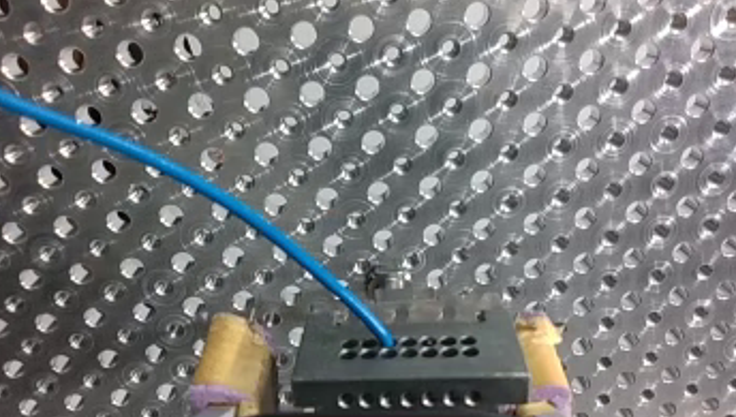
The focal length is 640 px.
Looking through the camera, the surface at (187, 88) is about 24.7cm away.
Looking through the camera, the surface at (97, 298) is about 27.7cm away.
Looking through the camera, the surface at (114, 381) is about 29.2cm away.
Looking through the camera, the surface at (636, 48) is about 25.0cm away.
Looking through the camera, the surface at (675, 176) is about 27.0cm away.
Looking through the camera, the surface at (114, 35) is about 23.9cm away.
